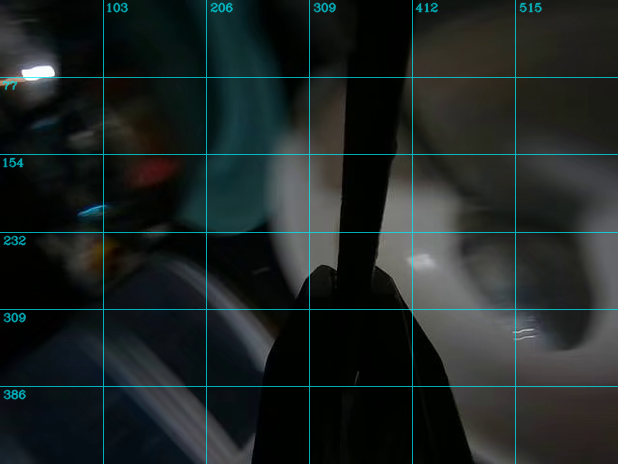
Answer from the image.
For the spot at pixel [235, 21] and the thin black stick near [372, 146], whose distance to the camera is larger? spot at pixel [235, 21]
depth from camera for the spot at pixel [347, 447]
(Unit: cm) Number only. 6.5
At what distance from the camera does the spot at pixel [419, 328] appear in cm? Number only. 7.5
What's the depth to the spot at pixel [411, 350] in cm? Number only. 7.0
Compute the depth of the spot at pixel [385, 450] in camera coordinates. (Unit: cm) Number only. 6.1
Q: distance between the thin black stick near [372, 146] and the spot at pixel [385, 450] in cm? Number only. 5.0
